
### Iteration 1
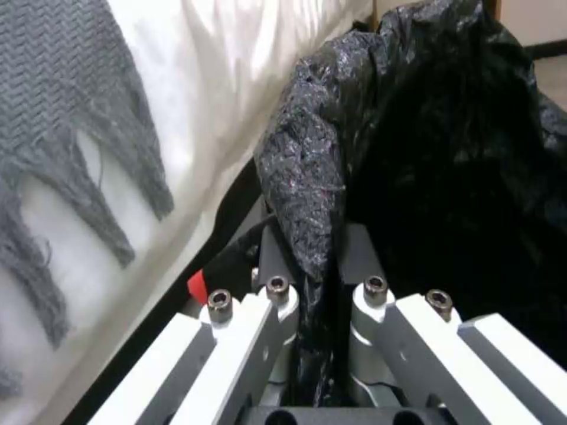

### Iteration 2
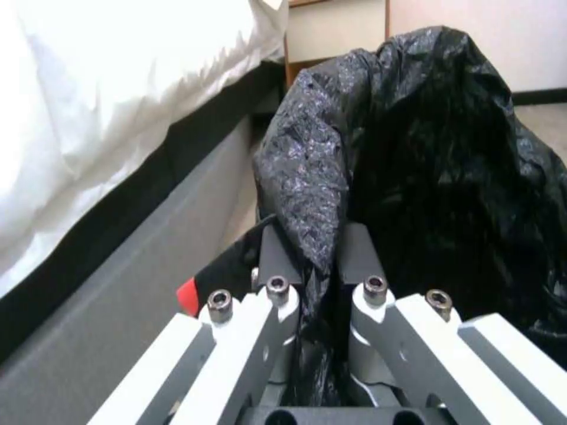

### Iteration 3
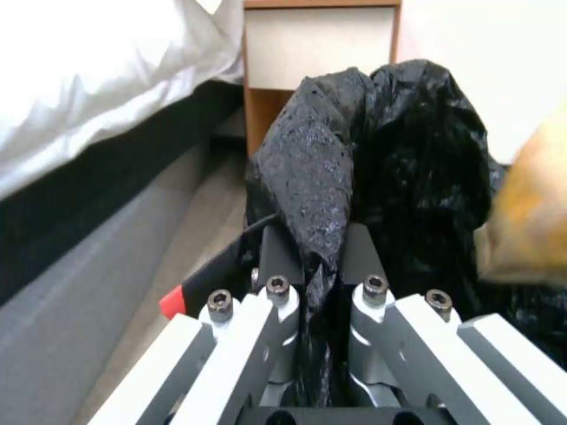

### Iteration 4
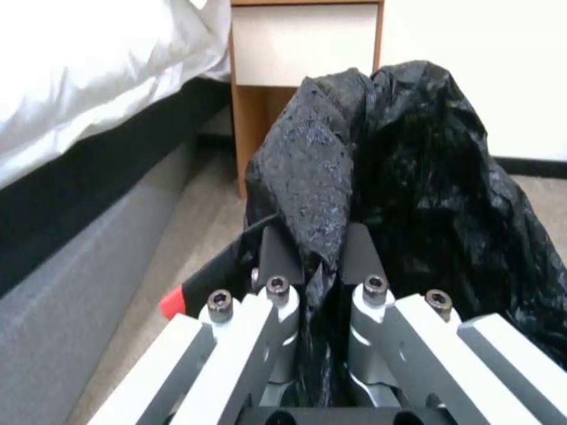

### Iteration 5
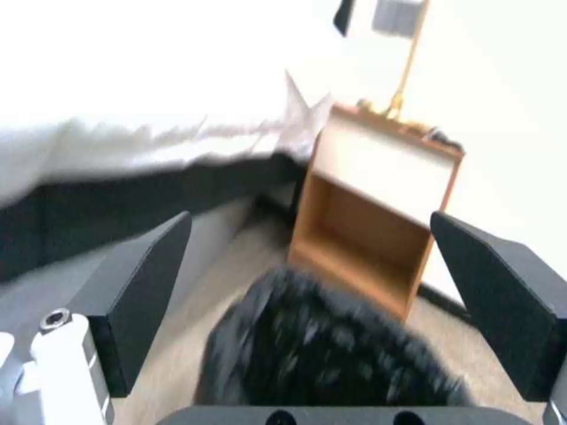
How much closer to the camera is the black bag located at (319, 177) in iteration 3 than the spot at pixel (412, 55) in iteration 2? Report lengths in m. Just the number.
0.047
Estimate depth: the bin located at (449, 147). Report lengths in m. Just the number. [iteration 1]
0.174
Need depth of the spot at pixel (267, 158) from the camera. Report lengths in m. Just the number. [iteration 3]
0.122
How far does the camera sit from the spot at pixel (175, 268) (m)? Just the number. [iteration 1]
0.331
